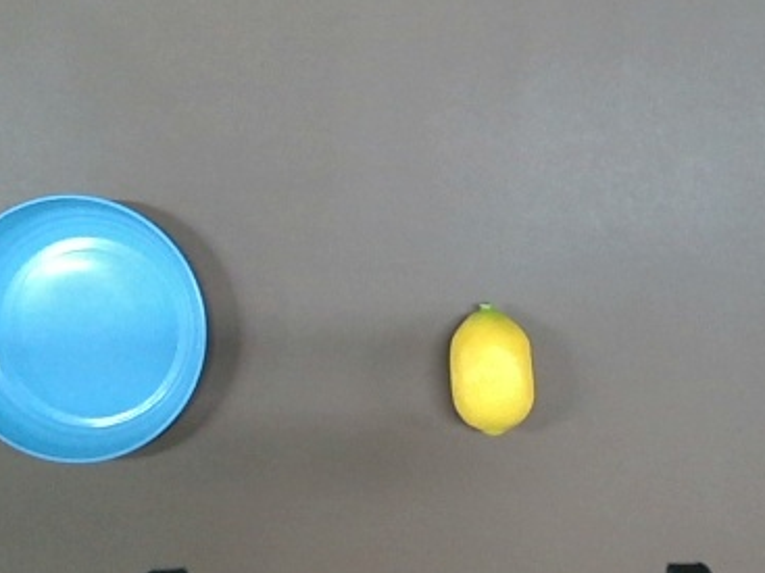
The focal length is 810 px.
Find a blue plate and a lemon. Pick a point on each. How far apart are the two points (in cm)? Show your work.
Blue plate: pixel (73, 326), depth ≈ 60.5 cm
Lemon: pixel (495, 369), depth ≈ 54.3 cm
Difference across the image ≈ 31.7 cm
Depth difference = 60.5 − 54.3 = 6.2 cm
Total distance = √(difference across the image² + depth difference²) = √(31.7² + 6.2²) = 32.3 cm
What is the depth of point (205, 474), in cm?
61.8
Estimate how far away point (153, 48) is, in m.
0.600
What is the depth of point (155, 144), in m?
0.605
